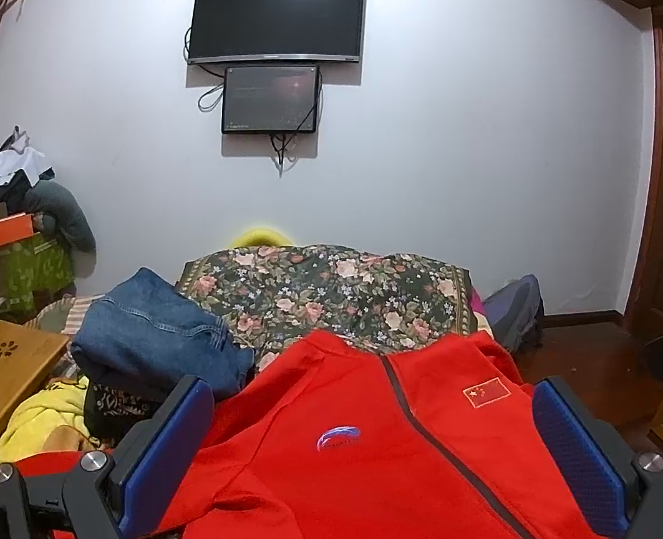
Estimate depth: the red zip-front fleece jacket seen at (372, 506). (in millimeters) ~316 millimeters
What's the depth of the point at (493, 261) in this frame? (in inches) ~69.9 inches
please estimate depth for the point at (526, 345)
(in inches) ~67.0 inches
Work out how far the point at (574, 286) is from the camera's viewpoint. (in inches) ~73.2 inches
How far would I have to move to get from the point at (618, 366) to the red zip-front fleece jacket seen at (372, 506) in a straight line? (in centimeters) ~180.9 centimeters
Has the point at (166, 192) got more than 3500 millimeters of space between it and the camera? Nope
